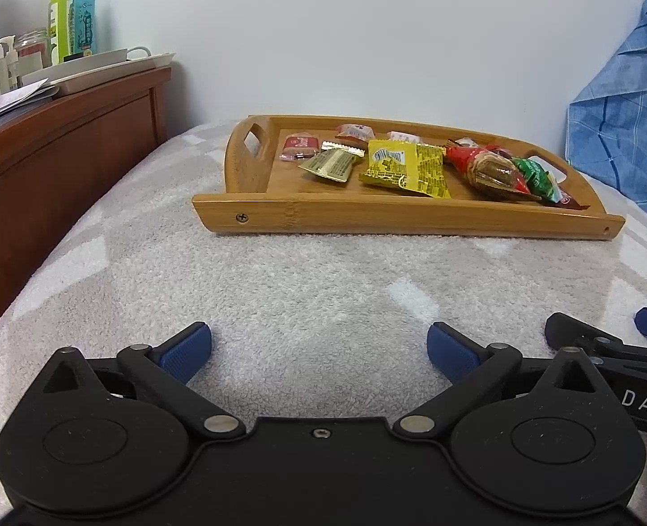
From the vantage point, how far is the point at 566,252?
0.222 meters

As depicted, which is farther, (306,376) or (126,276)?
(126,276)

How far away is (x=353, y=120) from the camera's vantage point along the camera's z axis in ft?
1.325

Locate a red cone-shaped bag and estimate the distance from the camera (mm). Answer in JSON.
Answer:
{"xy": [486, 168], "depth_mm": 237}

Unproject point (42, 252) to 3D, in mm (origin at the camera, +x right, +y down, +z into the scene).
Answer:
(-277, -6, 243)

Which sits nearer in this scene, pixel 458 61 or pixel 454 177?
pixel 454 177

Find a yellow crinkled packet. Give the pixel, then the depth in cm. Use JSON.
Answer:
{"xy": [406, 166], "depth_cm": 27.0}

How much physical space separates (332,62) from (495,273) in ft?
1.591

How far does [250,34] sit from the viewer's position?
0.475 meters

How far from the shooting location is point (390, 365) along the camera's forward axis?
14.4 cm

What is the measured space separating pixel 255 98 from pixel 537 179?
1.608 ft

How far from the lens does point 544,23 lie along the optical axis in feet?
1.377

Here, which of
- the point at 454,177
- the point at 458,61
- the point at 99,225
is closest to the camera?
the point at 99,225

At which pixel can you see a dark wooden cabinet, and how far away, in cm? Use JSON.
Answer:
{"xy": [54, 152], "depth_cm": 24.0}

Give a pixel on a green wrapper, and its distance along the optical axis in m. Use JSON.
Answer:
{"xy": [535, 175], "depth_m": 0.251}

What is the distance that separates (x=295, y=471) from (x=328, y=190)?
227 mm

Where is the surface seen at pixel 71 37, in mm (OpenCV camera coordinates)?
(-433, -379, 346)

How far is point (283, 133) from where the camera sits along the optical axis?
15.21 inches

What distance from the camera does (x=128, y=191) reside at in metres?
0.299

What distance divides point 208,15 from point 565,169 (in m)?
0.602

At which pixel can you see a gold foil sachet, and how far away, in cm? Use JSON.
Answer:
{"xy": [332, 166], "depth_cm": 26.9}

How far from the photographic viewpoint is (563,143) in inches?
22.67
